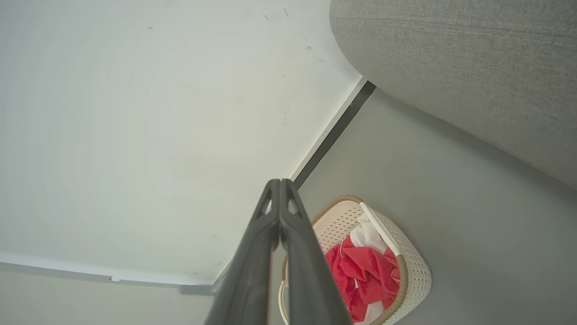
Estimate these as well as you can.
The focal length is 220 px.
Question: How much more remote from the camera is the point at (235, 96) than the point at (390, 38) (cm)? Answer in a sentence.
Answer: It's 32.9 cm farther away.

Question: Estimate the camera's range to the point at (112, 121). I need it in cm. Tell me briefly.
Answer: About 55.3 cm from the camera.

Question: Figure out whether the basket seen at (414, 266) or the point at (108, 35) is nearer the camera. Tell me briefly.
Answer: The basket seen at (414, 266).

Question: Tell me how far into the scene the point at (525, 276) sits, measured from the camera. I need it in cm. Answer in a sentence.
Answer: The point at (525, 276) sits about 30.0 cm away.

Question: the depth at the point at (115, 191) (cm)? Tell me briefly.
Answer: About 67.2 cm.

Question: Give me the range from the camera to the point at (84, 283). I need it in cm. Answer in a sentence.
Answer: That's 77.1 cm.

